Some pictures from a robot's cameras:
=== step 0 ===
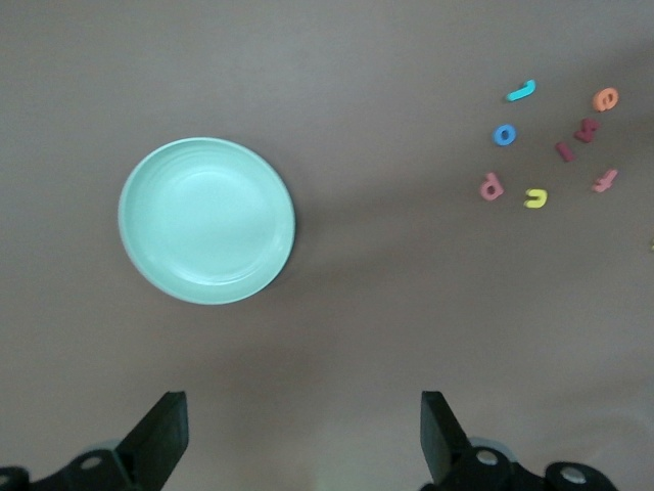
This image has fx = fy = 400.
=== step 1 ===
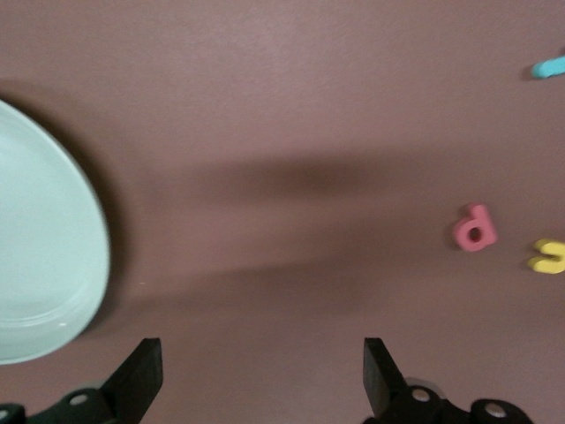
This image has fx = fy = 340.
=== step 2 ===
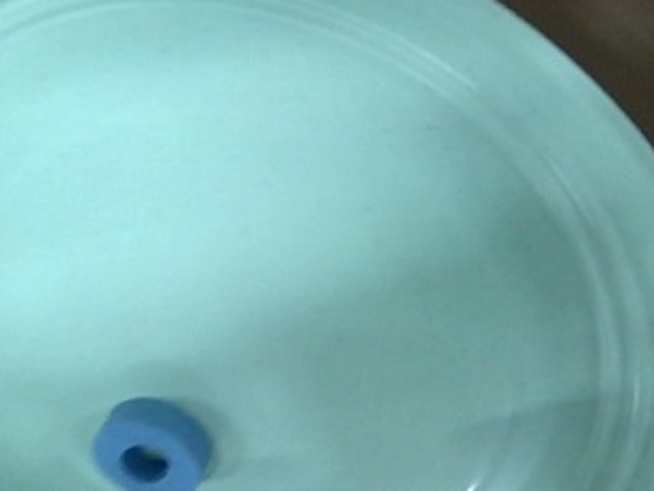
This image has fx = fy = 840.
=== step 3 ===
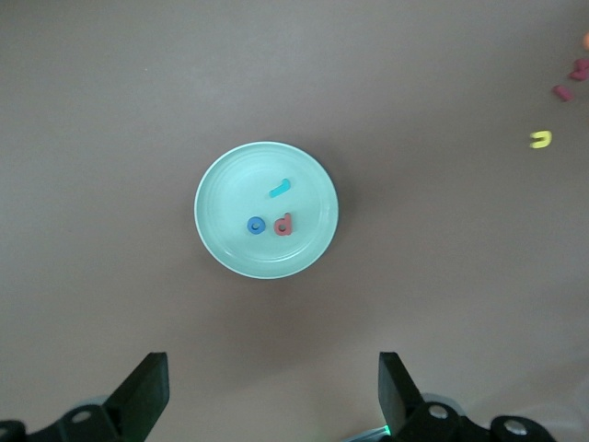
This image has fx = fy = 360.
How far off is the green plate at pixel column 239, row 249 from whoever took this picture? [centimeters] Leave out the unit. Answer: 52.2
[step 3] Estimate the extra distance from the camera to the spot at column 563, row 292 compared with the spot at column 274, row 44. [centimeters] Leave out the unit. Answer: 14.3
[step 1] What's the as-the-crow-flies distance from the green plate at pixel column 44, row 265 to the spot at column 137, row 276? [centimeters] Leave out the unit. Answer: 6.6
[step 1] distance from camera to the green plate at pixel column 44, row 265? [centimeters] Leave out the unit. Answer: 24.9
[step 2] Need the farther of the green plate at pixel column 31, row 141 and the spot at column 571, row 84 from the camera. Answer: green plate at pixel column 31, row 141
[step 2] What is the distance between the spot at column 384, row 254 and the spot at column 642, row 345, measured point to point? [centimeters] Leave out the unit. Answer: 4.9
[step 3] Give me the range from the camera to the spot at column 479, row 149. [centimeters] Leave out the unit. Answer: 51.4
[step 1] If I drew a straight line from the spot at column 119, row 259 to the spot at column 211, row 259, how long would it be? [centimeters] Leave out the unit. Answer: 6.8
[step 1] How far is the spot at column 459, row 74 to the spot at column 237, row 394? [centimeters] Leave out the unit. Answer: 29.5
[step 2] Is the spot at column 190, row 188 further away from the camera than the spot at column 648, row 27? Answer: Yes.
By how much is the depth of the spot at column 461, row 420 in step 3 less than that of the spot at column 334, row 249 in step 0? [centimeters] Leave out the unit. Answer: 40.6
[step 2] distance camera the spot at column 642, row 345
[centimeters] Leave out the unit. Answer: 14.3
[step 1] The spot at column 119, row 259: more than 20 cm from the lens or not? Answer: Yes.
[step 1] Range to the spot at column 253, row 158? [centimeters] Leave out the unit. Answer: 23.2
